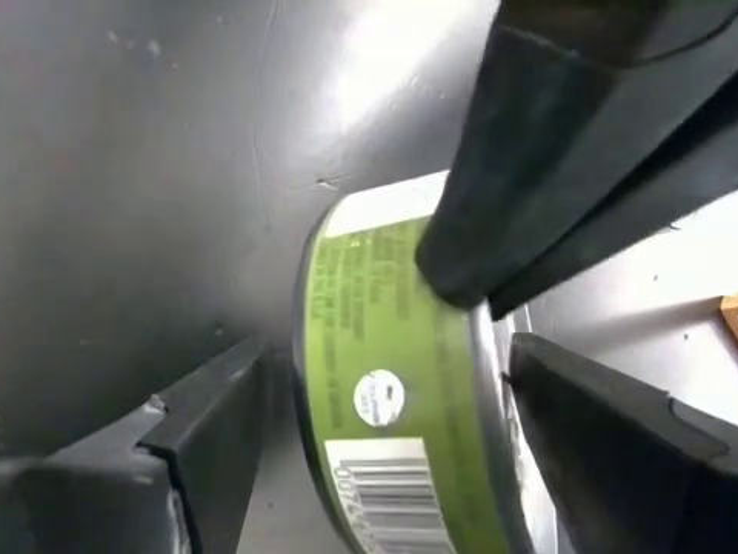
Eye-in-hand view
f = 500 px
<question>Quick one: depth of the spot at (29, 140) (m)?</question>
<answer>0.140 m.</answer>
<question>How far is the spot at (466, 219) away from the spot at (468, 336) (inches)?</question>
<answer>0.7 in.</answer>
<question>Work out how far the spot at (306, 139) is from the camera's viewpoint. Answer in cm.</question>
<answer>20.1 cm.</answer>
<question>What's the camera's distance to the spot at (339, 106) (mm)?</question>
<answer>216 mm.</answer>
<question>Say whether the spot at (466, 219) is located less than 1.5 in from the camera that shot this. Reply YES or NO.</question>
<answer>NO.</answer>
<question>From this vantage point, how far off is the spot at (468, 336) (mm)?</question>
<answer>73 mm.</answer>
